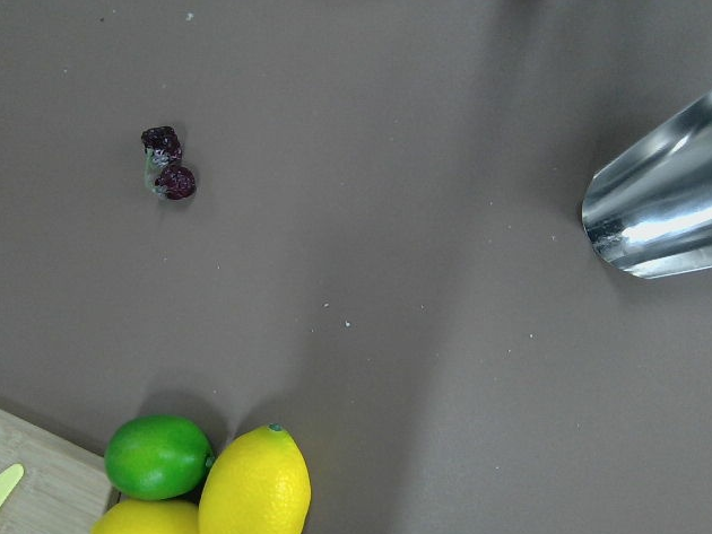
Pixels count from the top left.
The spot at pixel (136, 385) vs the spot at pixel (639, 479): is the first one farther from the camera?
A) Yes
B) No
A
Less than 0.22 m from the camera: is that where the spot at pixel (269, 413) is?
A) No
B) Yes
A
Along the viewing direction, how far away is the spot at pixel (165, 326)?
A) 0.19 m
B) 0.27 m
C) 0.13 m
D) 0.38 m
D
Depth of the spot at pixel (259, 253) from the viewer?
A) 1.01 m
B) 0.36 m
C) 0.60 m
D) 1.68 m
B
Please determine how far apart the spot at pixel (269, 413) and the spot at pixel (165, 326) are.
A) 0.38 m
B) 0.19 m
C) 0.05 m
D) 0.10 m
D
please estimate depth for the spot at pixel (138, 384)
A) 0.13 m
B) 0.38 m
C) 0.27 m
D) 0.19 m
B
